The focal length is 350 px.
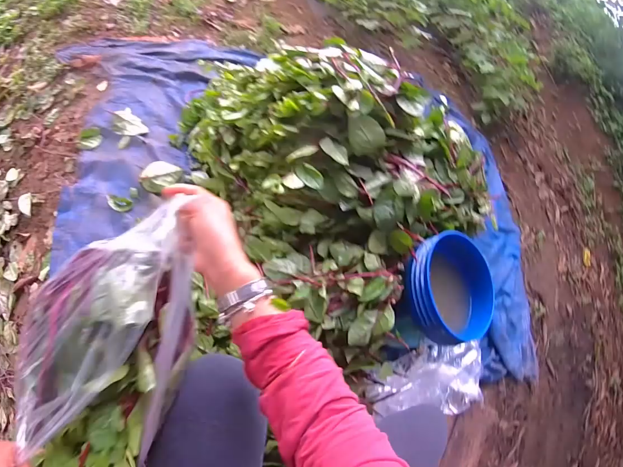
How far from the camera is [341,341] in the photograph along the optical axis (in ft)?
2.465

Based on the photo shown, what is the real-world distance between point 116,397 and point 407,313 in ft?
2.346

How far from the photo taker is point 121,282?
0.315 metres

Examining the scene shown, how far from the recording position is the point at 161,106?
1.005 metres

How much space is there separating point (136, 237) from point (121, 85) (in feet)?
3.038

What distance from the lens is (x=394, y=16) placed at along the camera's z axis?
1.707 meters

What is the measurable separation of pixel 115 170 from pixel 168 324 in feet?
2.295

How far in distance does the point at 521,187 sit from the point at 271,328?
210.6 centimetres

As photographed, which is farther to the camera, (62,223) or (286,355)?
(62,223)

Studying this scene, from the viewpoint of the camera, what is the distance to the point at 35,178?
804mm

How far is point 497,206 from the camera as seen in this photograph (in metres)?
1.686

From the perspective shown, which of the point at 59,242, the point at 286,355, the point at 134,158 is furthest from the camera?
the point at 134,158

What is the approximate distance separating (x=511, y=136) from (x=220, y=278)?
2.469m

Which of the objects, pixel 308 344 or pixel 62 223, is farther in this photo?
pixel 62 223

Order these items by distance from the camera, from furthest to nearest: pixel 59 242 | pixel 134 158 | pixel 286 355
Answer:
pixel 134 158, pixel 59 242, pixel 286 355

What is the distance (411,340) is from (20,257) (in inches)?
44.16

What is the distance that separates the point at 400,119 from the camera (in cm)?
82.9

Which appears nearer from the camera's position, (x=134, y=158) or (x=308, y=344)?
(x=308, y=344)

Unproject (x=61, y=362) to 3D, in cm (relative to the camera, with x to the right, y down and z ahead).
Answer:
(-26.0, 14.5, 27.9)

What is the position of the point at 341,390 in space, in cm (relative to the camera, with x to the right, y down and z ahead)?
(3.5, 15.1, 31.0)

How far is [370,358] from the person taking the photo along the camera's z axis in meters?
0.804

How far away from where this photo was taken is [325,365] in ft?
1.057

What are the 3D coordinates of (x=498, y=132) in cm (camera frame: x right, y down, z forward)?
(128.8, -64.6, 198.8)
